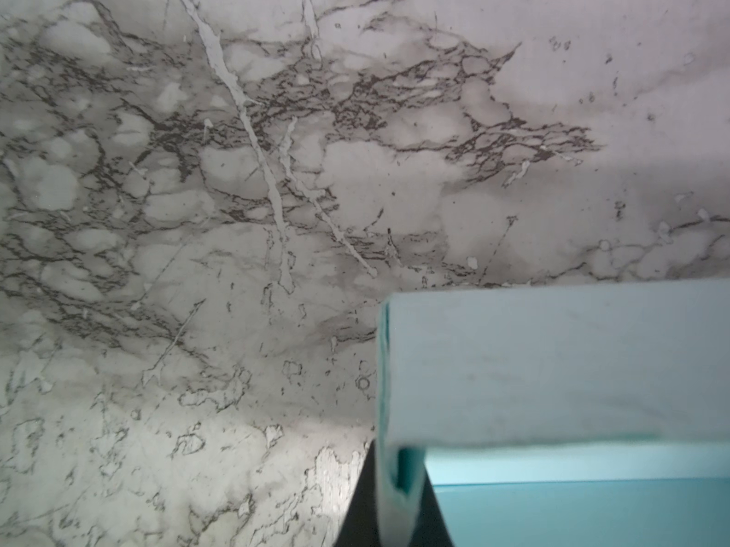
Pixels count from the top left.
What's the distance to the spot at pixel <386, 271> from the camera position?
Approximately 14 cm.
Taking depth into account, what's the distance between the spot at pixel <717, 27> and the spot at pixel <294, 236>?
Approximately 21 cm.
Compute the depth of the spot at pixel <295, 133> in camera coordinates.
Approximately 15 cm.
